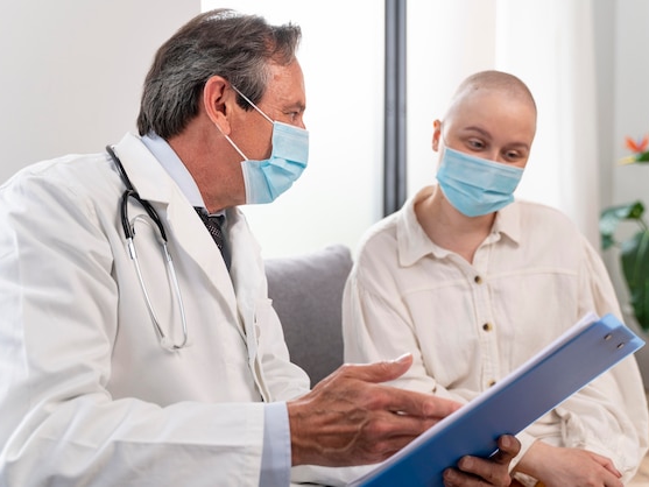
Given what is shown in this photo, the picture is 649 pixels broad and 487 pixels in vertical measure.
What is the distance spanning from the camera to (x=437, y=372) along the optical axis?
6.22ft

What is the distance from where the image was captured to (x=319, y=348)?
7.43 feet

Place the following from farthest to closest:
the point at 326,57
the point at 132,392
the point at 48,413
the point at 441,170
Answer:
the point at 326,57, the point at 441,170, the point at 132,392, the point at 48,413

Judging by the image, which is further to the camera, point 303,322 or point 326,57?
point 326,57

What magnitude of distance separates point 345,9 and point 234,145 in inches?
98.9

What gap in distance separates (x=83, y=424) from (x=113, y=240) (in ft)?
0.98

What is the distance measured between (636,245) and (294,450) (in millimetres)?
3449

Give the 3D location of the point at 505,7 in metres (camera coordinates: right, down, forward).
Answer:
(0.82, -1.07, 4.07)

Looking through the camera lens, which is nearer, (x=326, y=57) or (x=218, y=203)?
(x=218, y=203)

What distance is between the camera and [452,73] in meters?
4.16

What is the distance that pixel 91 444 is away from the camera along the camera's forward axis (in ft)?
3.58

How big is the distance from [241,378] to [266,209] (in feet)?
7.13

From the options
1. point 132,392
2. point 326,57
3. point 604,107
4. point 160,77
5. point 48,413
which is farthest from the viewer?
point 604,107

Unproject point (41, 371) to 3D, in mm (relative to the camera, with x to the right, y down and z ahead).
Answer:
(-348, 157, 1106)

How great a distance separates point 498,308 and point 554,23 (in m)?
2.52

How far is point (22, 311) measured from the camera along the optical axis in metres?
1.13

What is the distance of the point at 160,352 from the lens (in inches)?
51.2

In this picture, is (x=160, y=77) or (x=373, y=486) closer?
(x=373, y=486)

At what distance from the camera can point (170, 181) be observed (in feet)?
4.68

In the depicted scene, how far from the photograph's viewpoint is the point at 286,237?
365cm

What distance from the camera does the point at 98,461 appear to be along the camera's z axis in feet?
3.57

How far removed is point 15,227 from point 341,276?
132 centimetres

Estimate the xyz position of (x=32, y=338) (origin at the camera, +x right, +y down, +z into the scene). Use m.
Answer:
(-0.36, 0.12, 1.12)
